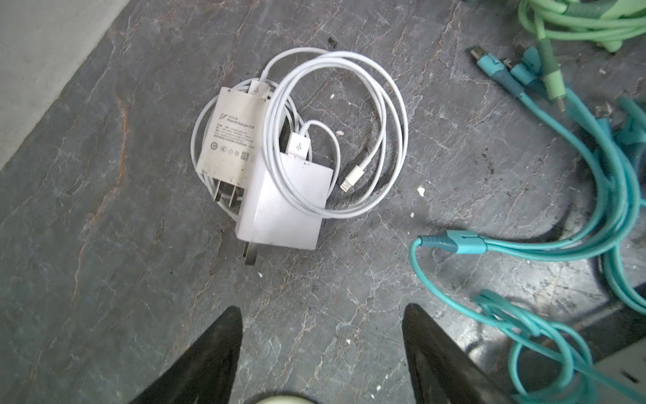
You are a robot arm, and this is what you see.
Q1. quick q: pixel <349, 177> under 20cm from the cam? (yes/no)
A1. yes

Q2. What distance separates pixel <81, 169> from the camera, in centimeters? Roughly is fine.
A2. 22cm

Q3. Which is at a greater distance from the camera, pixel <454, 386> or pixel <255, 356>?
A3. pixel <255, 356>

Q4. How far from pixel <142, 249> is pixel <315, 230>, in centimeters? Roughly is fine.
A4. 17cm

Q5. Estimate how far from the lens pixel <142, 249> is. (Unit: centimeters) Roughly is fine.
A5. 20cm

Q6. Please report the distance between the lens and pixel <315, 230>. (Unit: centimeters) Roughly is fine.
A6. 14cm

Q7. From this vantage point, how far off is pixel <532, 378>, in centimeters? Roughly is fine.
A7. 14cm

